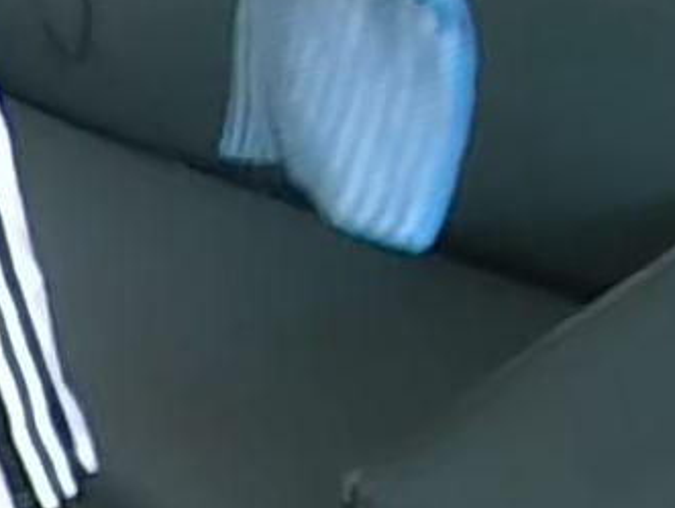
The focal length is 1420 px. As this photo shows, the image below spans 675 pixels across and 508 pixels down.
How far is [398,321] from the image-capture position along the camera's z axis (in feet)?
4.66

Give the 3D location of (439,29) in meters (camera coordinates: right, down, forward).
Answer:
(0.066, -0.145, 0.916)

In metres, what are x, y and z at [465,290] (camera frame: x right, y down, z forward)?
(0.124, 0.035, 1.378)

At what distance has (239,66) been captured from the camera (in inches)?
42.91

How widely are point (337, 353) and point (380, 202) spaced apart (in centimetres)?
52.2

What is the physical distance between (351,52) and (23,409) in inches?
13.68

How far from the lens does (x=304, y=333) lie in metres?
1.50

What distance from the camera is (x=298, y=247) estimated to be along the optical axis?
1.54 metres

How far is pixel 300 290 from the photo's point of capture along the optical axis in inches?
60.10

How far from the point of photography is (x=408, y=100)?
3.085 ft

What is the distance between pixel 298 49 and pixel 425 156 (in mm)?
127

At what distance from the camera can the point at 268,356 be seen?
1.53 meters

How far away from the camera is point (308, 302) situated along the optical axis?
1518mm

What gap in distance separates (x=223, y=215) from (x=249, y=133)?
54.1cm

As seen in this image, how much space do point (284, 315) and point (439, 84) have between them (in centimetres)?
63.8

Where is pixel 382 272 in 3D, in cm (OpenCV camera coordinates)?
(4.6, 1.9, 145.7)

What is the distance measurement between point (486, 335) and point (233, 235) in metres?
0.37

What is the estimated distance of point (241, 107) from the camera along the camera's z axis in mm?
1098
